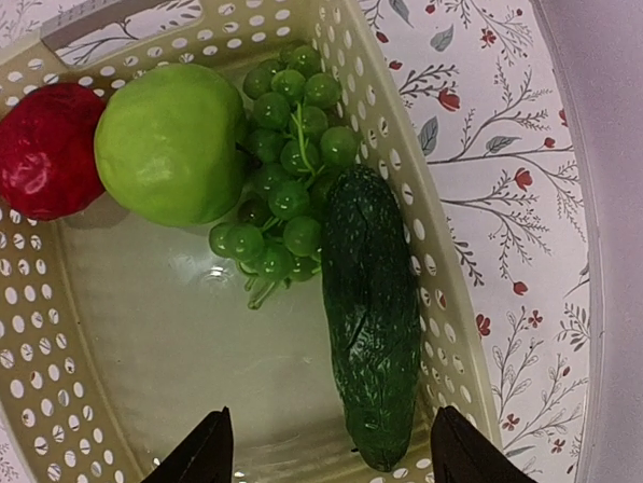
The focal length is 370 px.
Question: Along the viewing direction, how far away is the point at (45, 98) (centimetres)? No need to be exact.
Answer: 13cm

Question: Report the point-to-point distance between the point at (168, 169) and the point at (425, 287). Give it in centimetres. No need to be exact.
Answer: 12cm

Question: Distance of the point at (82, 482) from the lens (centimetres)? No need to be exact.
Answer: 13cm

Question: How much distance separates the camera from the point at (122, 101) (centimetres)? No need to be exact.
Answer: 13cm

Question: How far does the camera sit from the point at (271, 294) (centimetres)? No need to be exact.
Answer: 20cm

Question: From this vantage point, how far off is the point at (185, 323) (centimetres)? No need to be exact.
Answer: 20cm

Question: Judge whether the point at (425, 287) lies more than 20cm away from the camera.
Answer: No

